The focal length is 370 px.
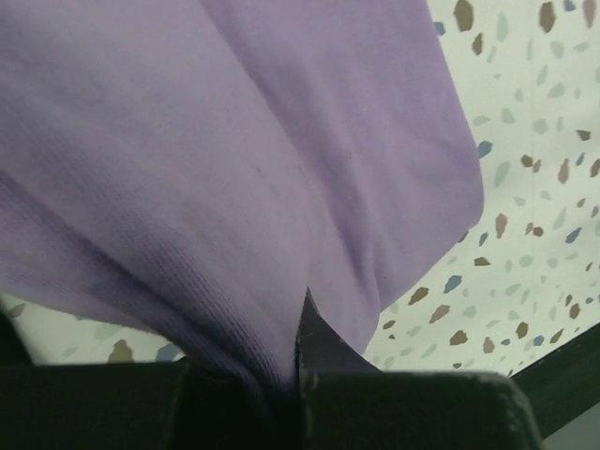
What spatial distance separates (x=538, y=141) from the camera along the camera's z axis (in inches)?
10.83

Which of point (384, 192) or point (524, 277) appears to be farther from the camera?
point (524, 277)

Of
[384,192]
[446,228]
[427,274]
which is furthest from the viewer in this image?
[427,274]

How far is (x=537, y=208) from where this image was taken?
0.975 ft

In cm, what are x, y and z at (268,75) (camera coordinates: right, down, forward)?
(-1.8, -7.5, 17.8)

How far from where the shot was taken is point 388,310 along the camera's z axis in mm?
271

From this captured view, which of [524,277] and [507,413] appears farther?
[524,277]

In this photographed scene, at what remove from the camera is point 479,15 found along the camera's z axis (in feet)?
0.741

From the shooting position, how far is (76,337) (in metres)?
0.196

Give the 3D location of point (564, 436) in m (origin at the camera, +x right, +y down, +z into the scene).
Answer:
(0.297, 0.239, 0.415)

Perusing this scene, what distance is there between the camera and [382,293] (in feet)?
0.784

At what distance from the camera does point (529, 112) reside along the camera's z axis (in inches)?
10.38

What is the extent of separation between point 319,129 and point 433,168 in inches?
3.34

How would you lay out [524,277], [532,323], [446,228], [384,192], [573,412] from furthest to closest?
[573,412] → [532,323] → [524,277] → [446,228] → [384,192]

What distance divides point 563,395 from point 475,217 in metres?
0.276

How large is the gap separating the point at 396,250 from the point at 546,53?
17.6 cm

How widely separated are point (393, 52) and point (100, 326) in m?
0.222

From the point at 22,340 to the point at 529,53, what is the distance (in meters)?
0.354

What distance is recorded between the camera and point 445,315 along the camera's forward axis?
295 millimetres

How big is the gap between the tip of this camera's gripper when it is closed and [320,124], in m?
0.094

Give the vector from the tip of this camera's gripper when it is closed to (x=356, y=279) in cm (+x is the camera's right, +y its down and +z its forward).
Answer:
(4.0, 0.8, 7.8)

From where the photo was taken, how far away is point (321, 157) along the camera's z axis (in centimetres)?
20.0

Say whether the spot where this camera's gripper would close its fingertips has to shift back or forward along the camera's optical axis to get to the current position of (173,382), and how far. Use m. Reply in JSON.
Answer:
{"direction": "back", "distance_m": 0.116}

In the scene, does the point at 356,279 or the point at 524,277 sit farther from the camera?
the point at 524,277

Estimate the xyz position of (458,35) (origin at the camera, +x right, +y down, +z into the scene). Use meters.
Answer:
(0.095, -0.120, 0.225)

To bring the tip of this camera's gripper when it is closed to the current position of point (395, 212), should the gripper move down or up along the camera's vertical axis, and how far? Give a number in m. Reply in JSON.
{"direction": "up", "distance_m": 0.034}

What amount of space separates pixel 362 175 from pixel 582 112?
0.676 feet
